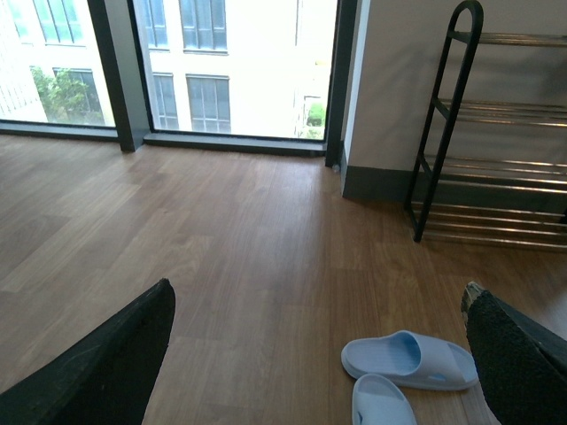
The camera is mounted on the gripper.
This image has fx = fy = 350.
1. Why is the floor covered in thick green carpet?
It isn't; the floor is brown wood-look planks.
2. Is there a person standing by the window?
No, nobody is there.
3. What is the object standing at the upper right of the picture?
A dark metal rack with shelves.
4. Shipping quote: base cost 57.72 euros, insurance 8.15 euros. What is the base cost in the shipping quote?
The base cost is 57.72 euros.
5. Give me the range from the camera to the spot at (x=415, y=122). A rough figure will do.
approximately 1.01 m
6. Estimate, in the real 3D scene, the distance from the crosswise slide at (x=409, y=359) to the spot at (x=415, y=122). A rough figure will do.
approximately 0.66 m
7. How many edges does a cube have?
A cube has twelve edges.
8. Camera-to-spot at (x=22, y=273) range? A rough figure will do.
approximately 0.83 m
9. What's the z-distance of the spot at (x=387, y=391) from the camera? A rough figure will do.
approximately 0.58 m
